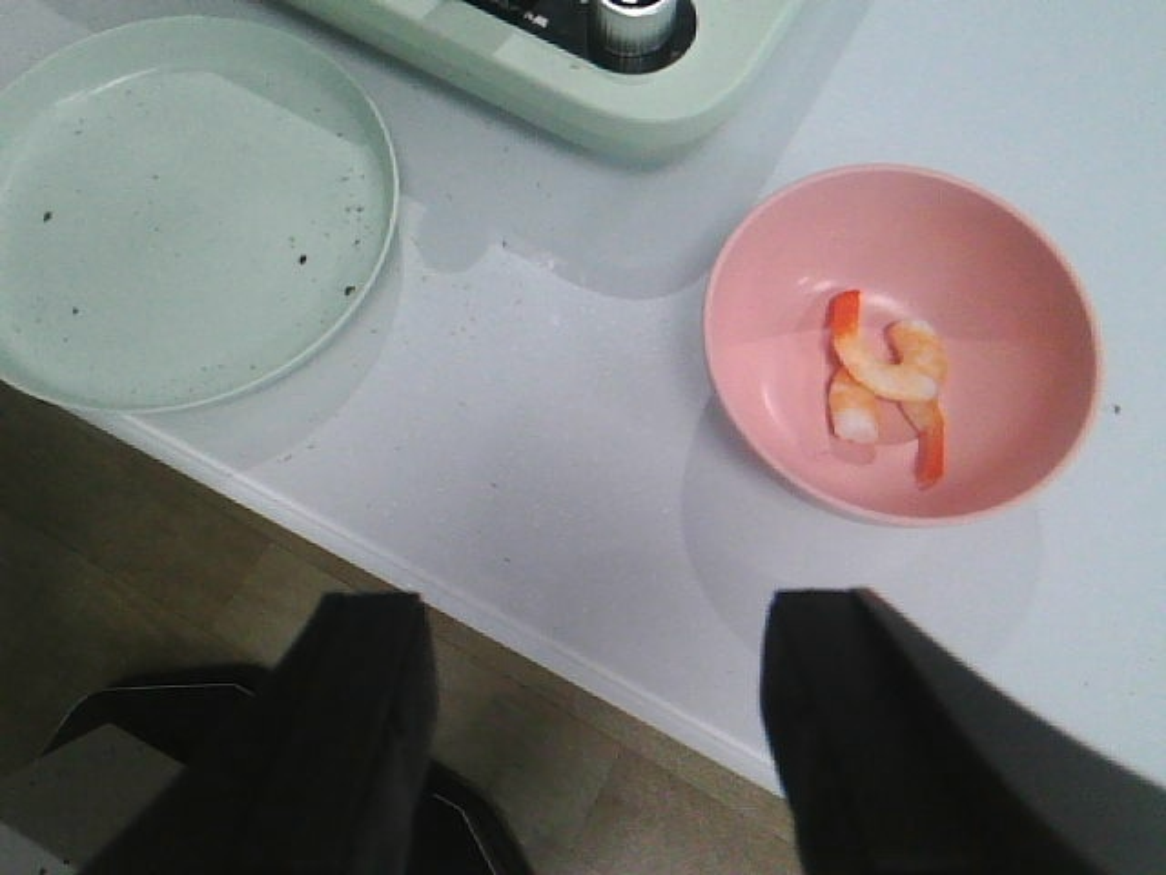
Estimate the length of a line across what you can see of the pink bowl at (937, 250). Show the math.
Real size ~ 13.3 cm
Edges: (707, 345), (1099, 345)
Size in the image = 1099 - 707 = 392 px
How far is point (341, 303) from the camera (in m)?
0.37
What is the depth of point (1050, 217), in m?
0.39
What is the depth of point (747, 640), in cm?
33.1
